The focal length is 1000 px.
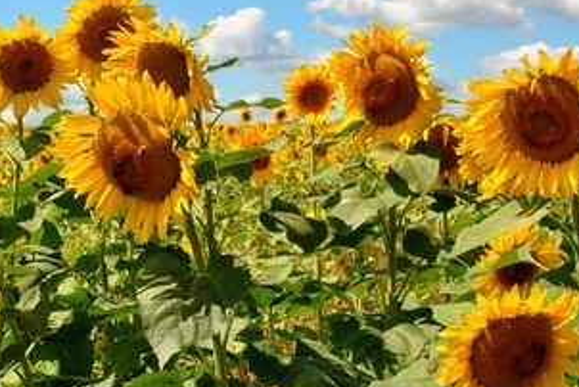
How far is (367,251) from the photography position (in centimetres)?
721

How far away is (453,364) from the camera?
8.35 ft

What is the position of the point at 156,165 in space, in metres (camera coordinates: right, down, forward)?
(-0.32, -0.07, 2.37)

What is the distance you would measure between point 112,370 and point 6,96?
1241mm

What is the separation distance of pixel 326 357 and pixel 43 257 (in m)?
0.92

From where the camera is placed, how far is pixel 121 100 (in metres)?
2.37

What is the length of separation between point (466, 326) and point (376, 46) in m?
1.10

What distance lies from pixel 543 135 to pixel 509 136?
100mm

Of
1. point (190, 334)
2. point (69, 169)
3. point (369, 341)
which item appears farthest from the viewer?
point (369, 341)

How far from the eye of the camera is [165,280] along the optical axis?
2341 mm

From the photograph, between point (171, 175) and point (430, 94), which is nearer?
point (171, 175)

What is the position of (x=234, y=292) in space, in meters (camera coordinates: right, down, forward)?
(-0.12, 0.22, 2.22)

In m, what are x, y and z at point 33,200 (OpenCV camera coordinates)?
(-0.85, 0.02, 3.24)

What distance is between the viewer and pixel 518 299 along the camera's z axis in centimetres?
251

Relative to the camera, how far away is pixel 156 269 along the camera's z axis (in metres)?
2.42

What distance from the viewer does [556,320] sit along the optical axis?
2.49 metres

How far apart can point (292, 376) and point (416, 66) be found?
121cm

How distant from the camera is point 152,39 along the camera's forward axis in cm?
274

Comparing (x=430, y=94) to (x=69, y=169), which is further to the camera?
(x=430, y=94)

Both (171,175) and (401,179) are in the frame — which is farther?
(401,179)

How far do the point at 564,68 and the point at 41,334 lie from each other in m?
1.53

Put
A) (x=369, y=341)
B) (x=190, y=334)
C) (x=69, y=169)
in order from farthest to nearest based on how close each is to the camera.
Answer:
(x=369, y=341), (x=69, y=169), (x=190, y=334)

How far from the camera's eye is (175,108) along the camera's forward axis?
2365mm
